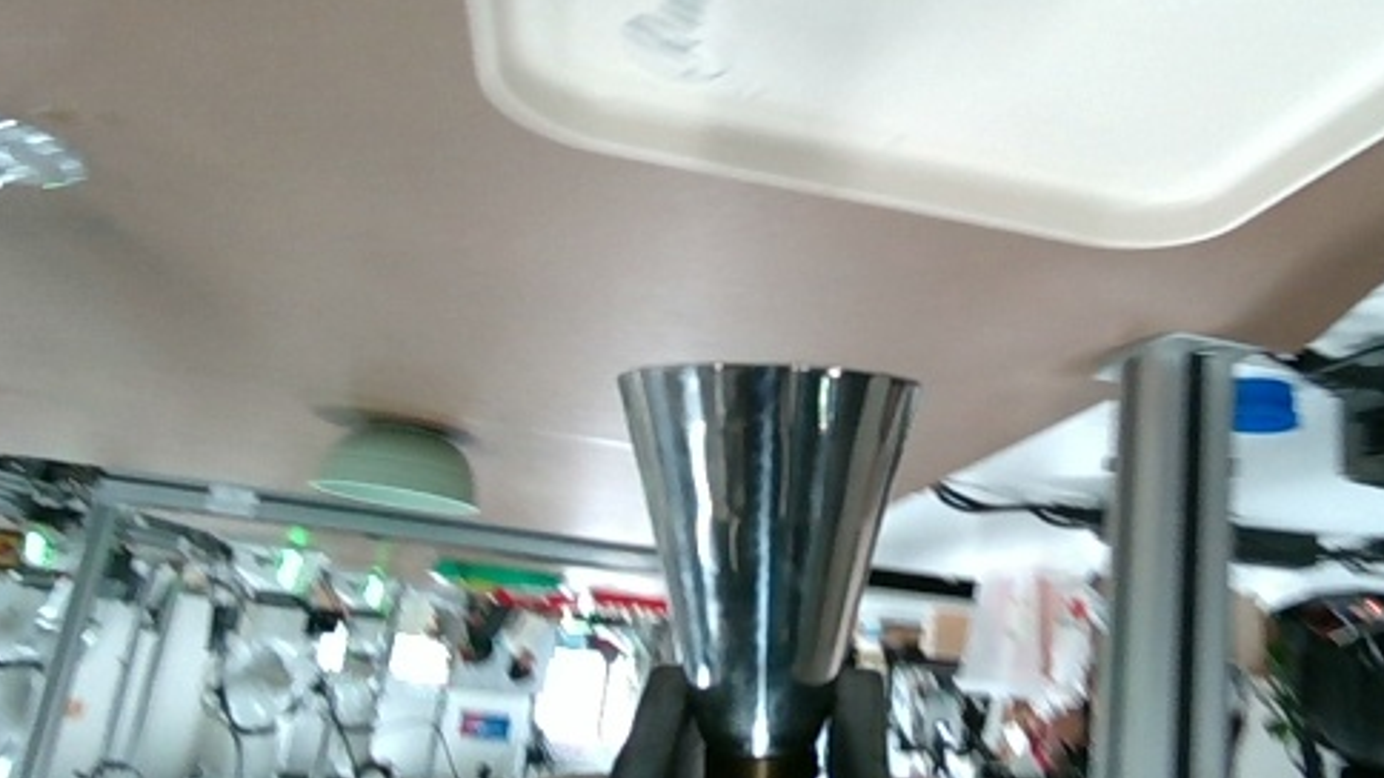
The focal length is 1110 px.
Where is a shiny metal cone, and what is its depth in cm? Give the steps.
Pixel: (770, 464)
Edge pixels: (751, 756), (768, 367)
Apparent span = sqrt((768 - 751)^2 + (756 - 367)^2) = 389 px
Physical span ≈ 4.9 cm
Depth = focal length * physical span / apparent span = 1110 * 4.9 / 389 = 14.0 cm
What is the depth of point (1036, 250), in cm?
39.3
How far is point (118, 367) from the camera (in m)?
0.804
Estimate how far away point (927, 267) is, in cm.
42.2
